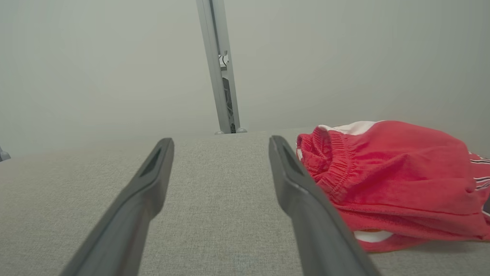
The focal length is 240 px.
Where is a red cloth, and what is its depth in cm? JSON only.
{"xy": [404, 182], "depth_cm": 20.7}
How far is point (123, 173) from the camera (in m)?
0.402
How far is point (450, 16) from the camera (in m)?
0.576
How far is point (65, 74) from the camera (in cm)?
79.7
